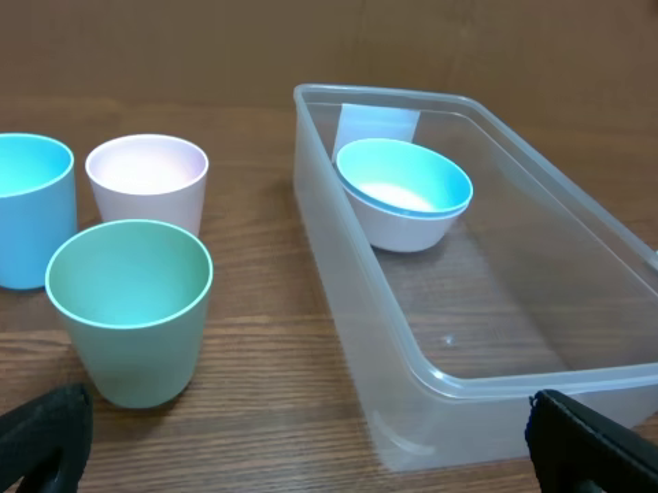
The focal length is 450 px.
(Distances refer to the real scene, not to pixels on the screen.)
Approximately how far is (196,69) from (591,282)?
0.484 metres

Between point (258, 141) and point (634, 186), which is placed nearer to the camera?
point (258, 141)

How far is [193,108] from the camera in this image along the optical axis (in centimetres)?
55.9

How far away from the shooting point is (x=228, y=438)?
241 mm

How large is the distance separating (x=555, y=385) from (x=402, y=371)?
62mm

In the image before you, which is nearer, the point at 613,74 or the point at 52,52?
the point at 52,52

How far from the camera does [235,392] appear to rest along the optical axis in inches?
10.37

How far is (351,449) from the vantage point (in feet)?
0.816

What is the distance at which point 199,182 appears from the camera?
285 mm

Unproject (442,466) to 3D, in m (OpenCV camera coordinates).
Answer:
(0.063, 0.122, 0.248)

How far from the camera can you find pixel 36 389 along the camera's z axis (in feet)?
0.793

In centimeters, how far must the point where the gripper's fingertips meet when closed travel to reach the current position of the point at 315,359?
20.1

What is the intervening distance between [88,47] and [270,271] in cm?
37.5

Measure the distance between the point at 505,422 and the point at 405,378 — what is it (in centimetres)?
5.9

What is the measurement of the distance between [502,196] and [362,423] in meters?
0.241

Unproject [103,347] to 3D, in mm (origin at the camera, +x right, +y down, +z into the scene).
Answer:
(-101, 45, 195)

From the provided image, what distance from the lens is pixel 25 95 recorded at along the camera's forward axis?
0.514m

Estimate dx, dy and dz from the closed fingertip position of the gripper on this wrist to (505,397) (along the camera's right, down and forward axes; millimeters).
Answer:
(75, 27, 87)

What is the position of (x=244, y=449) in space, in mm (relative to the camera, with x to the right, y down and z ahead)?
(-46, 110, 238)

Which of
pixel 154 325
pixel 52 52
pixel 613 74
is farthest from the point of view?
pixel 613 74

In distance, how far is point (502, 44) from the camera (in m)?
0.614

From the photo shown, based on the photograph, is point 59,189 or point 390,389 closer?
point 390,389

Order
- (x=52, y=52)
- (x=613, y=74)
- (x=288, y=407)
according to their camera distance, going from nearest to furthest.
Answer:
1. (x=288, y=407)
2. (x=52, y=52)
3. (x=613, y=74)

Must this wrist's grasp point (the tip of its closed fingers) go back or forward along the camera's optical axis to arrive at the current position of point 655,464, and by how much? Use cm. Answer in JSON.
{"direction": "back", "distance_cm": 3.0}

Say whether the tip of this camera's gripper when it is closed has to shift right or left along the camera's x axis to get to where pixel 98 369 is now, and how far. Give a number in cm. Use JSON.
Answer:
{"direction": "left", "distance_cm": 10.9}

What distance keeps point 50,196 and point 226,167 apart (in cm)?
22.0

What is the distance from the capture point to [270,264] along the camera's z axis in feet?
1.170
